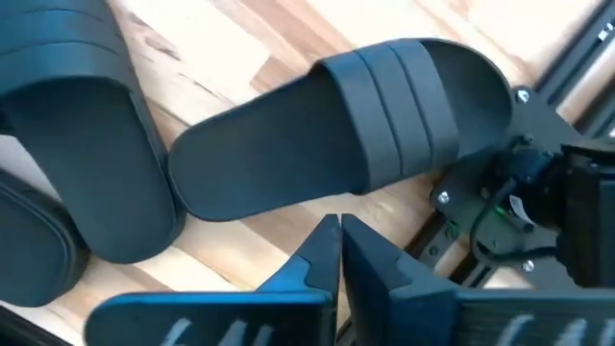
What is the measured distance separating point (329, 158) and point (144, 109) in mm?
143

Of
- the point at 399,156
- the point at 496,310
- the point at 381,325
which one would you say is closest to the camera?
the point at 496,310

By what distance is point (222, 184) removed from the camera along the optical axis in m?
0.241

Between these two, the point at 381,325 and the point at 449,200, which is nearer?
the point at 381,325

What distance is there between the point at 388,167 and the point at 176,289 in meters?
0.219

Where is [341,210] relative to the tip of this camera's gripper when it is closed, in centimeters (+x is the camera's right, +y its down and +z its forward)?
(1.6, 1.4, 17.1)

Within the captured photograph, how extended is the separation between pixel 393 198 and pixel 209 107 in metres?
0.180

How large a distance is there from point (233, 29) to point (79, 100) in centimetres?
12.6

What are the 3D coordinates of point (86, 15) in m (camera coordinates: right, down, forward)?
(-0.151, -0.106, 0.206)

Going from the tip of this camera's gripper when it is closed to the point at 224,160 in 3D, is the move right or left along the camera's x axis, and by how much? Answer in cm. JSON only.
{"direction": "left", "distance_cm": 7.8}

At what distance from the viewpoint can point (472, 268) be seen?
270 millimetres

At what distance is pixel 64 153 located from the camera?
229 millimetres

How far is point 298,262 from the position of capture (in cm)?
6.9

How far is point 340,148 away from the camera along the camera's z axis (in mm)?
240

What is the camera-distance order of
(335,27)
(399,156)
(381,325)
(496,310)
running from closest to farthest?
(496,310)
(381,325)
(399,156)
(335,27)

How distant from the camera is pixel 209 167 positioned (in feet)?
0.778

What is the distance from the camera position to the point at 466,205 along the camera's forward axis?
25.9 centimetres

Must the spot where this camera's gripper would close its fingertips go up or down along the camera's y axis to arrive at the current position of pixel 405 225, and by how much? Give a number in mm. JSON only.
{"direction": "down", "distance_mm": 29}

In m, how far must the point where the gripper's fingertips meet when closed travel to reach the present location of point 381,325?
0.048

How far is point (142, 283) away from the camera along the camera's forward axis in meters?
0.276

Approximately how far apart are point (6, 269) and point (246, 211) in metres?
0.193

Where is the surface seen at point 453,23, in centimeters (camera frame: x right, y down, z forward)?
(12.1, -12.9, 26.5)

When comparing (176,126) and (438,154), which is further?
(176,126)

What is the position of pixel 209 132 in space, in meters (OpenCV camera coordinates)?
(-0.077, -0.031, 0.234)

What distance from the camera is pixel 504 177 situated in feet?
0.787

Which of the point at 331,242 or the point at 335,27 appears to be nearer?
the point at 331,242

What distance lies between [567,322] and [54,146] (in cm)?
29.5
